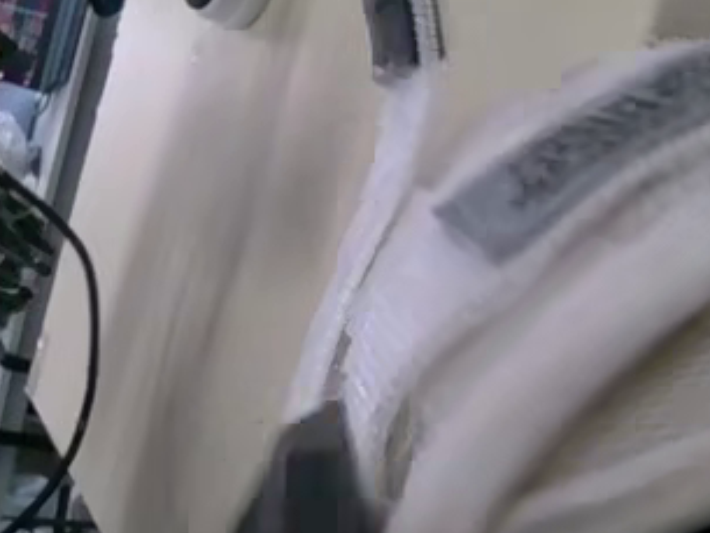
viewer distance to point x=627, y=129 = 73 mm
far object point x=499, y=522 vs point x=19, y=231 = point x=19, y=231
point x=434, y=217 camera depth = 81 mm
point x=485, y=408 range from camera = 66 mm
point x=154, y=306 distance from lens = 465 mm
